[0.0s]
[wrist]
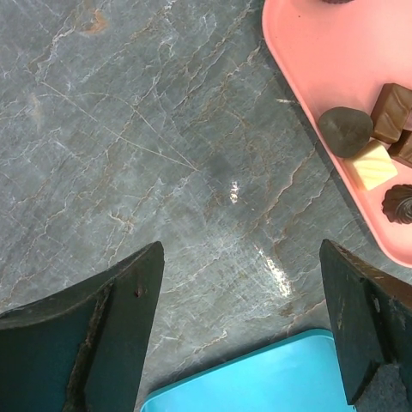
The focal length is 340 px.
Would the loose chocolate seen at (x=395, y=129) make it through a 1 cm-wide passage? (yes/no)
no

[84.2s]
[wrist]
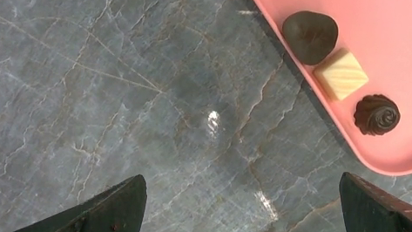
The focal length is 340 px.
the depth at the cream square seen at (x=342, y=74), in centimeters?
~21.6 cm

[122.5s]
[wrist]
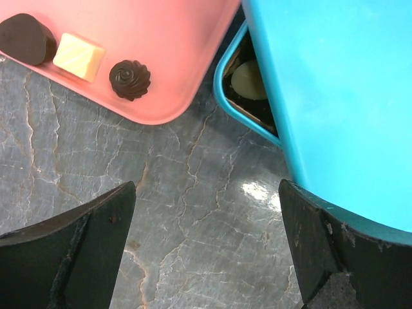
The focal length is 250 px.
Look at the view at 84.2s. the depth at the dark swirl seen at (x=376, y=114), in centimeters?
~22.2 cm

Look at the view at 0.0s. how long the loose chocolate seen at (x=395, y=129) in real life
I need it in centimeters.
~3.5 cm

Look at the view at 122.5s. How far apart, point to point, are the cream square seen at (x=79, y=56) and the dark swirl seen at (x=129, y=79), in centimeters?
~3.8 cm

